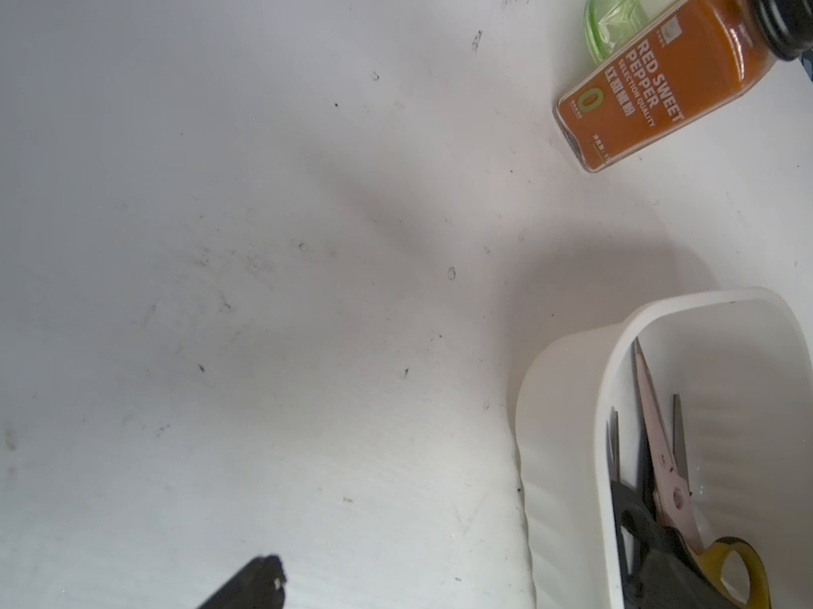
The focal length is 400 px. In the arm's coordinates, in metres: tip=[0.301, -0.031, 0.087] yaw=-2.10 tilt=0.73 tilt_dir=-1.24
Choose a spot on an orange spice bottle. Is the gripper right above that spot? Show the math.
Orange spice bottle: pixel (709, 48)
Going straight down, the gripper lands at: (368, 491)
Gap right in the picture ≈ 0.107 m
Gap up in the picture ≈ 0.162 m
Picture right, in the arm's axes = (cos(yaw), sin(yaw)) = (cos(-2.10), sin(-2.10)) = (-0.505, -0.863)
Picture up, in the arm's axes = (-sin(yaw), cos(yaw)) = (0.863, -0.505)
Move = gap right * picture right + gap up * picture up = 0.107 * (-0.505, -0.863) + 0.162 * (0.863, -0.505) = (0.086, -0.174) m
Target = tip + move = (0.301, -0.031) + (0.086, -0.174) = (0.387, -0.205) m
Distance to move = sqrt(0.086^2 + (-0.174)^2) = 0.194 m
Lined up (within 0.02 m)? 0.194 >= 0.02, so no
